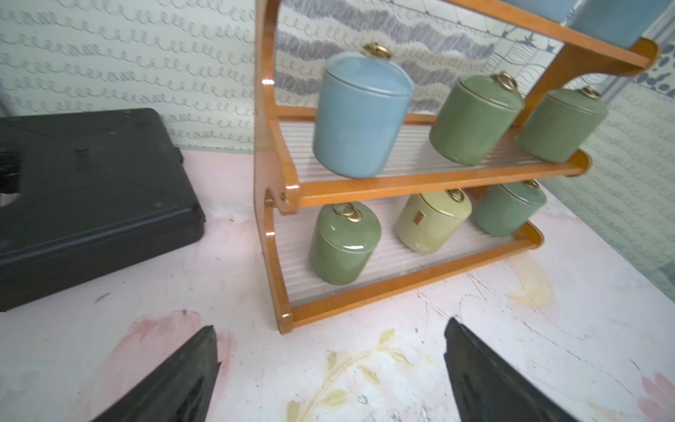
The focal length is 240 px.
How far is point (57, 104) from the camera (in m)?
0.365
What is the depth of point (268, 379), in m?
0.234
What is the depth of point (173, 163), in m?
0.307
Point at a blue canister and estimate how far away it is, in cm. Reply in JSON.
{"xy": [369, 87], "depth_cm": 16.3}
